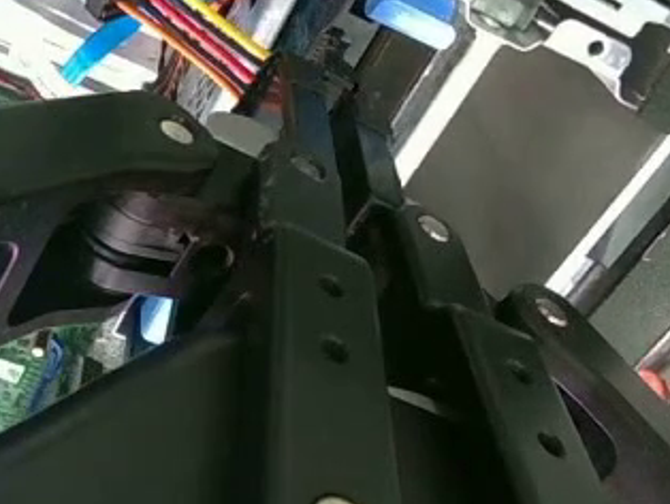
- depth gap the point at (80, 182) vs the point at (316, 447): 0.020m
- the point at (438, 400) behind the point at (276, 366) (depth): 0.022m
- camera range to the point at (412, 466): 0.087m
